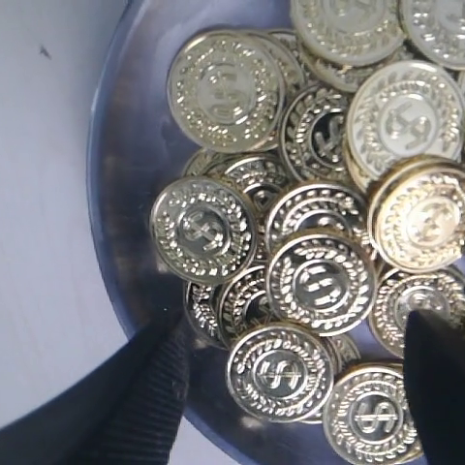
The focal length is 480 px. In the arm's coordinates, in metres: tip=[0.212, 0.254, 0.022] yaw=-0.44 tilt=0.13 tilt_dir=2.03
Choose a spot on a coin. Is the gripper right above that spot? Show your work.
Coin: pixel (279, 365)
Where the gripper would land: (305, 298)
Offset right in the image: about -0.008 m
Offset up in the image: about -0.024 m
Image right, in the arm's axes = (cos(yaw), sin(yaw)) = (cos(-0.44), sin(-0.44)) = (0.905, -0.426)
Image up, in the arm's axes = (-sin(yaw), cos(yaw)) = (0.426, 0.905)
Move = offset right * image right + offset up * image up = -0.008 * (0.905, -0.426) + (-0.024) * (0.426, 0.905) = (-0.017, -0.018) m
New position = tip + move = (0.212, 0.254) + (-0.017, -0.018) = (0.195, 0.236) m
Length of the move = sqrt((-0.017)^2 + (-0.018)^2) = 0.025 m
Lined up (within 0.02 m)? 0.025 >= 0.02, so no
